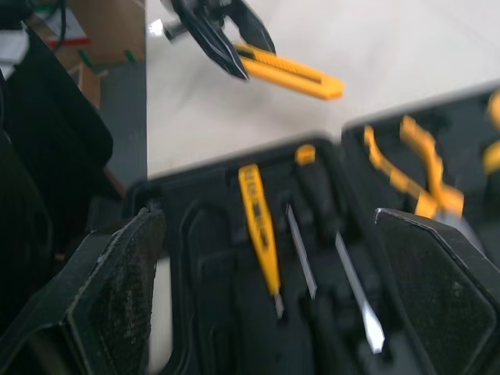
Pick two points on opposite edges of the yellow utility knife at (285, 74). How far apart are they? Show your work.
True size: about 2.4 cm
Endpoints: (282, 86), (291, 60)
Apparent size = sqrt((291 - 282)^2 + (86 - 60)^2) = 28 px
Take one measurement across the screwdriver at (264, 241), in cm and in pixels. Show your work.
True size: about 1.6 cm
Endpoints: (253, 244), (274, 239)
Apparent size = sqrt((274 - 253)^2 + (244 - 239)^2) = 22 px
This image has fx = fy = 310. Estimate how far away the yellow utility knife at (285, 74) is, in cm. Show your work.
Depth = focal length * true size / apparent size = 310 * 2.4 / 28 = 26.6 cm
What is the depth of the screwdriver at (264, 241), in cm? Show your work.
Depth = focal length * true size / apparent size = 310 * 1.6 / 22 = 22.5 cm
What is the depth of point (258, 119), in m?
0.320
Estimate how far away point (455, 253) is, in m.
0.065
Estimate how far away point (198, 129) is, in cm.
33.1
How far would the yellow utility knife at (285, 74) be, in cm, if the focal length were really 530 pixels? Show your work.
Depth = focal length * true size / apparent size = 530 * 2.4 / 28 = 45.4 cm
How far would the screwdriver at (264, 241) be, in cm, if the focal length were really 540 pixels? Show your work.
Depth = focal length * true size / apparent size = 540 * 1.6 / 22 = 39.3 cm
